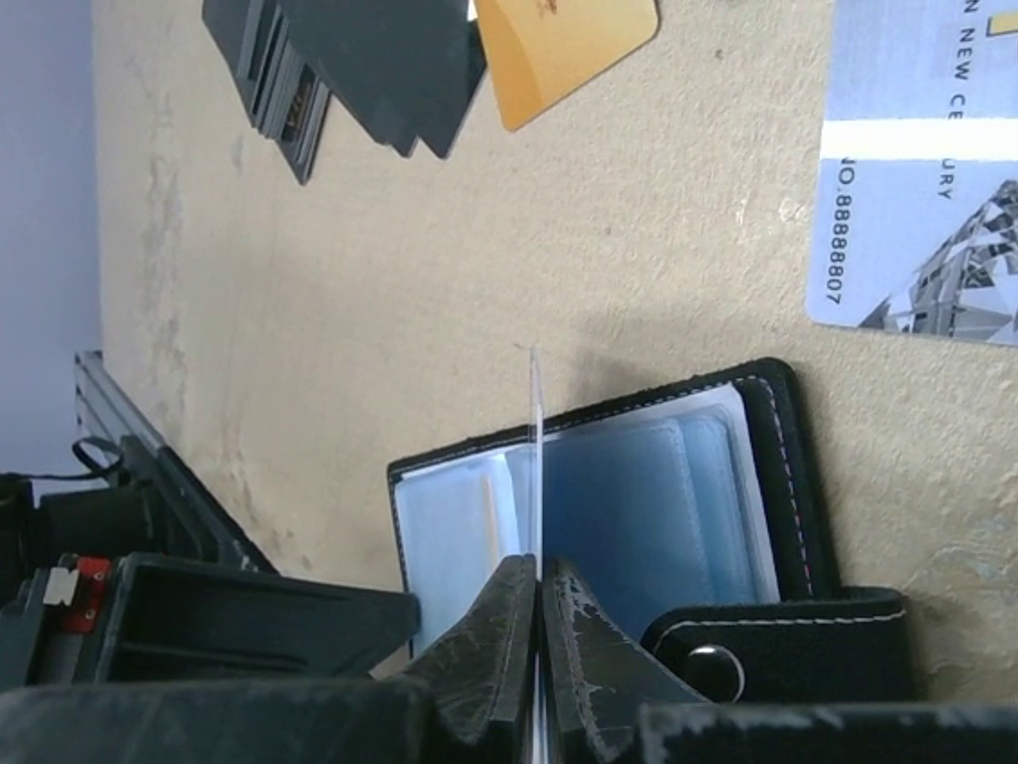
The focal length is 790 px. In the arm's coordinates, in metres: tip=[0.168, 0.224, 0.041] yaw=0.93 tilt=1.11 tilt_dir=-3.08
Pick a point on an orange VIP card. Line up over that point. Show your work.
Orange VIP card: pixel (555, 38)
Where the gripper would land: (638, 562)
Gap right in the picture ≈ -0.027 m
Gap up in the picture ≈ 0.116 m
Picture right, in the arm's axes = (cos(yaw), sin(yaw)) = (cos(0.93), sin(0.93)) = (0.598, 0.802)
Picture up, in the arm's axes = (-sin(yaw), cos(yaw)) = (-0.802, 0.598)
Move = gap right * picture right + gap up * picture up = -0.027 * (0.598, 0.802) + 0.116 * (-0.802, 0.598) = (-0.109, 0.048) m
Target = tip + move = (0.168, 0.224) + (-0.109, 0.048) = (0.059, 0.272) m
Distance to move = sqrt((-0.109)^2 + 0.048^2) = 0.119 m
Lined up already (within 0.02 m)? 0.119 >= 0.02, so no
